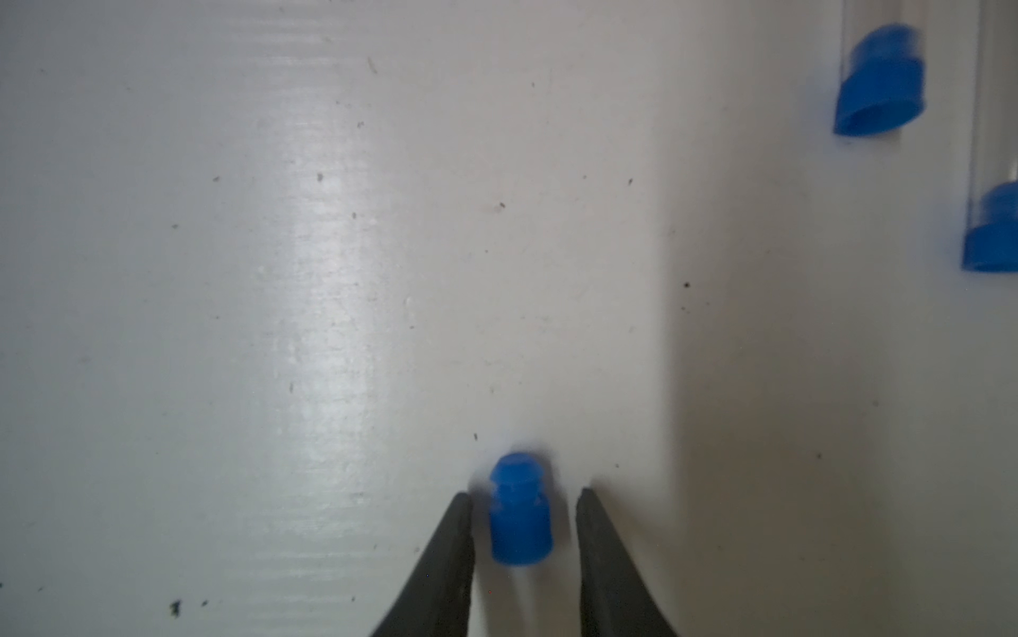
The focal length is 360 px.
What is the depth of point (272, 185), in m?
0.093
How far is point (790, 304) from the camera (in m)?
0.099
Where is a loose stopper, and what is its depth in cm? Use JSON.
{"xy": [520, 513], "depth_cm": 8.8}
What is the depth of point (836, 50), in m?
0.097
